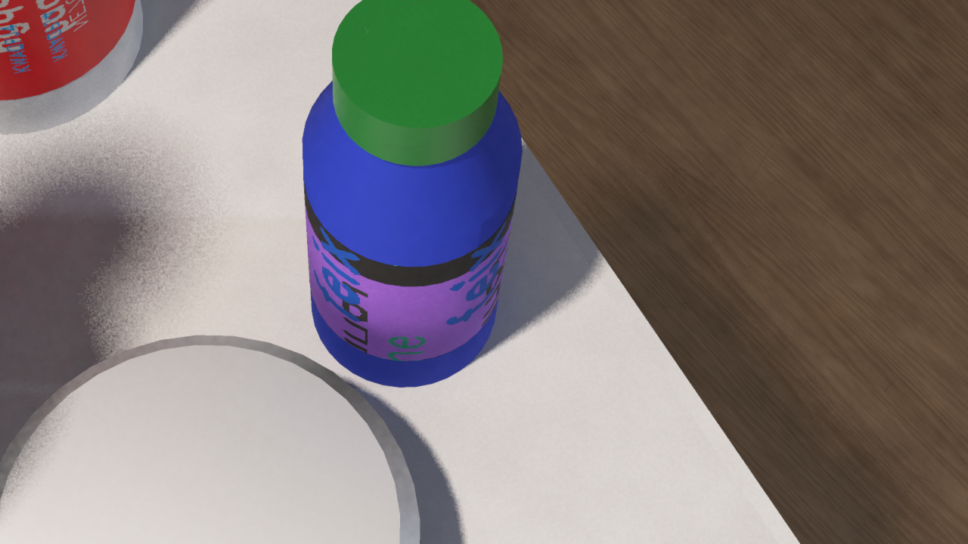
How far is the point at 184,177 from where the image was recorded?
15.85 inches

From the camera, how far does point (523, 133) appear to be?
1.948 meters

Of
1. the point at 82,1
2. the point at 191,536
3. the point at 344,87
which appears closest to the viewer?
the point at 344,87

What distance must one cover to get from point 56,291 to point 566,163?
61.56 inches

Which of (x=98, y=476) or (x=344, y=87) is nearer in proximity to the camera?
(x=344, y=87)

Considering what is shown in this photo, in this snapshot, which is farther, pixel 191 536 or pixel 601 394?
pixel 601 394

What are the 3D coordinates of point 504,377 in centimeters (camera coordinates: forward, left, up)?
(38.5, -0.5, -2.4)

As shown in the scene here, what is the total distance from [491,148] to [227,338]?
7.3 cm

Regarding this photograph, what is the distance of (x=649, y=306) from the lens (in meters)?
1.862

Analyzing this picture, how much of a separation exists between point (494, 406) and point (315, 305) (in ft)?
0.149

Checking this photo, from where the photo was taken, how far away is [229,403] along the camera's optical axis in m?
0.341

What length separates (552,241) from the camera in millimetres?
401

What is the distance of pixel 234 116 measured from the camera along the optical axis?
0.411 meters

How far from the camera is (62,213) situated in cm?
39.6

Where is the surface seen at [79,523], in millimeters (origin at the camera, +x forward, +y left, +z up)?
(328, 77, -48)

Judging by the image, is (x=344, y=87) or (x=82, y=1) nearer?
(x=344, y=87)

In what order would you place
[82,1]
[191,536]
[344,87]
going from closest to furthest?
[344,87]
[191,536]
[82,1]

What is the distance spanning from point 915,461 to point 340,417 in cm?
154.7

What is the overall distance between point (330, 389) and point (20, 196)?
0.335 feet

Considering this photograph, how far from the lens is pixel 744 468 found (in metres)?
0.379

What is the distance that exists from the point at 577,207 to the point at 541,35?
0.753 ft

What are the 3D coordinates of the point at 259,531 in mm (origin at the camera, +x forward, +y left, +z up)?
(330, 43, -50)

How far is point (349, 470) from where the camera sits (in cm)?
33.6
